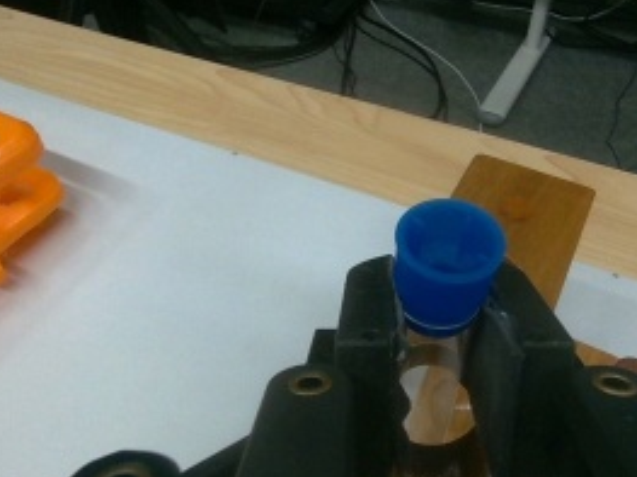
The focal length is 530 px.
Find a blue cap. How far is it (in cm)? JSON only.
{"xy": [449, 238], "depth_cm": 7.0}
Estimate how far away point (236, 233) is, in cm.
24.8
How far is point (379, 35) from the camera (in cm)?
160.8
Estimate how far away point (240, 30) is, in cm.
143.6
